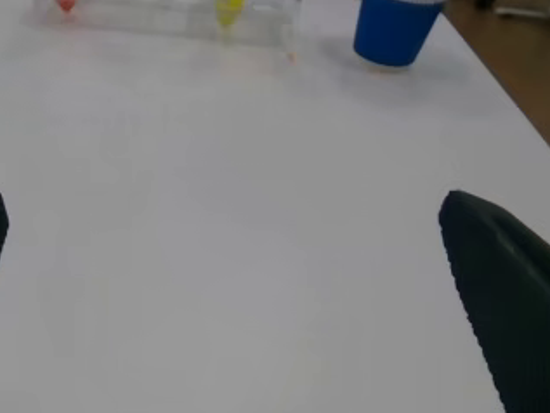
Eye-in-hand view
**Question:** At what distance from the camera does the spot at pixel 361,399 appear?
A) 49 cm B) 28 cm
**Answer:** B

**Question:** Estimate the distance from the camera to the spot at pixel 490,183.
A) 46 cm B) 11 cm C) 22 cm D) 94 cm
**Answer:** A

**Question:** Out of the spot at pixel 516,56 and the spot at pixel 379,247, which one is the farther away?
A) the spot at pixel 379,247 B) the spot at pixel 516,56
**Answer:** B

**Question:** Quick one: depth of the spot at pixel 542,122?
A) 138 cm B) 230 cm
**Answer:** B

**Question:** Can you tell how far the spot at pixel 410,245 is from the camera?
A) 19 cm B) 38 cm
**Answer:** B

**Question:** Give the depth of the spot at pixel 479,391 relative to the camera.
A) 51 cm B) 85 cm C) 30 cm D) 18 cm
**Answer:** C

